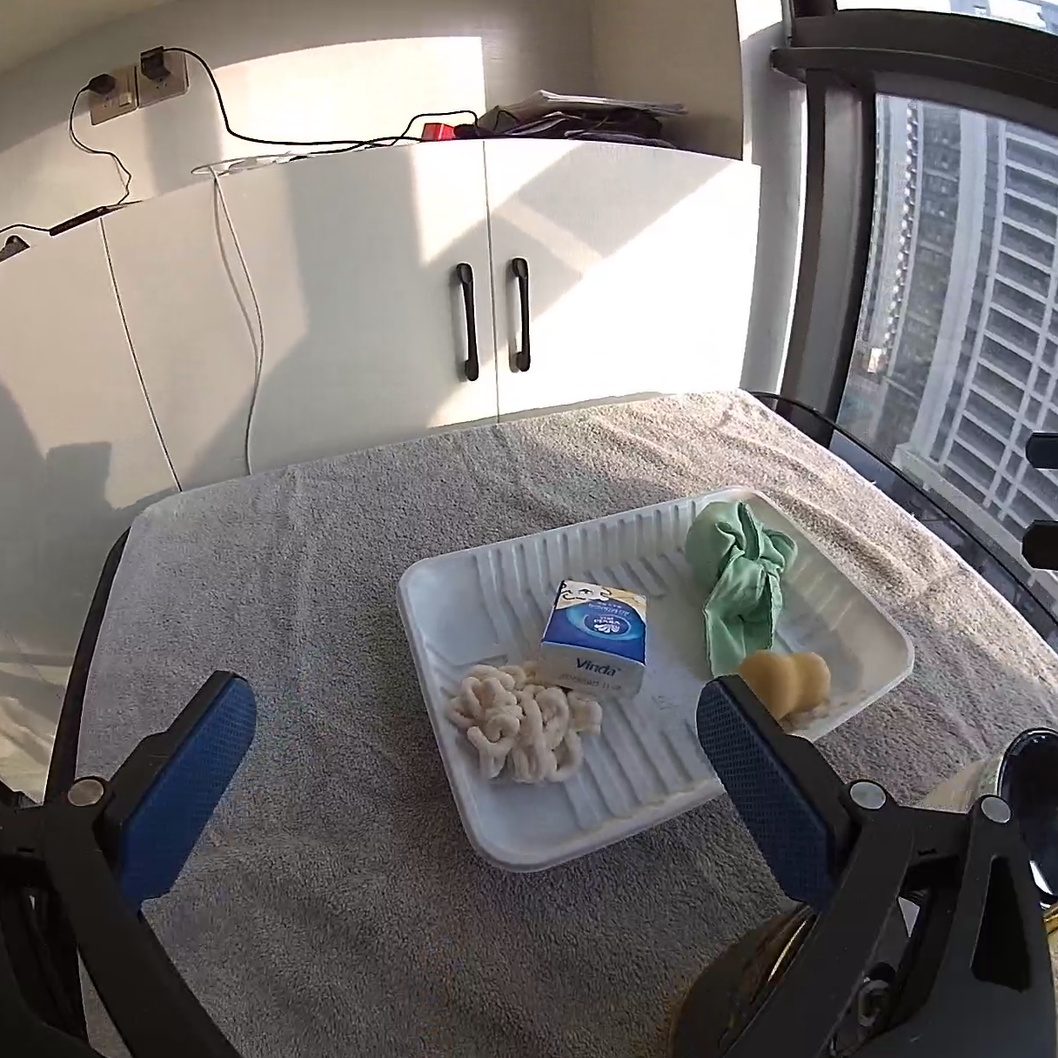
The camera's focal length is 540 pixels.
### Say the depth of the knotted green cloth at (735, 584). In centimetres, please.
It's roughly 28.2 cm from the lens.

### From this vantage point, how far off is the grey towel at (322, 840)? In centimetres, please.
21.7 cm or so.

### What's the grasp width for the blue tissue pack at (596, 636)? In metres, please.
My estimate is 0.053 m.

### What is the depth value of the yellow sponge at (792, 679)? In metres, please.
Depth: 0.227 m.

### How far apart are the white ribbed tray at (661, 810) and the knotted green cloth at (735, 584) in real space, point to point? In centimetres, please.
I'd say 14.4 cm.

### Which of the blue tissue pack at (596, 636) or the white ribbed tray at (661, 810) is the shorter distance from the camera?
The white ribbed tray.

